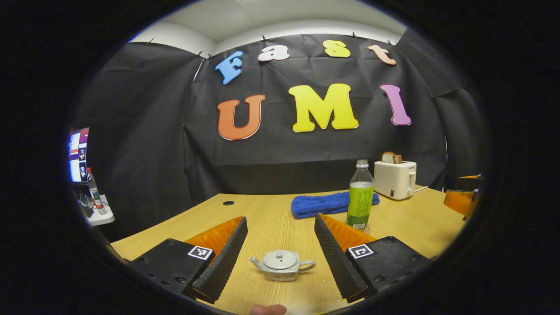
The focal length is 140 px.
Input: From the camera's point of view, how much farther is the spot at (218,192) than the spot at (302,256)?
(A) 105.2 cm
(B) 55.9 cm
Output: (B)
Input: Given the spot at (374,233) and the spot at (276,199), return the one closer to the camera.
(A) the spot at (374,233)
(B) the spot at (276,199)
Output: (A)
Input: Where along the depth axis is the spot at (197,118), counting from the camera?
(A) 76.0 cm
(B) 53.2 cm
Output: (A)
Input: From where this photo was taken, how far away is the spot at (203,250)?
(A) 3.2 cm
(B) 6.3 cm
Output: (B)
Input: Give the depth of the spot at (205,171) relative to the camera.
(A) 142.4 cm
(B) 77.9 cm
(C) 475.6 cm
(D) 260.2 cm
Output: (B)
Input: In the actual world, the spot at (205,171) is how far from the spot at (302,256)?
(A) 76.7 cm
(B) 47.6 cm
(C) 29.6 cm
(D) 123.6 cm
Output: (A)
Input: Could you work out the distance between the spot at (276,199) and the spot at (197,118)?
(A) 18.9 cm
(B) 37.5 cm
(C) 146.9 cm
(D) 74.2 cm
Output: (D)
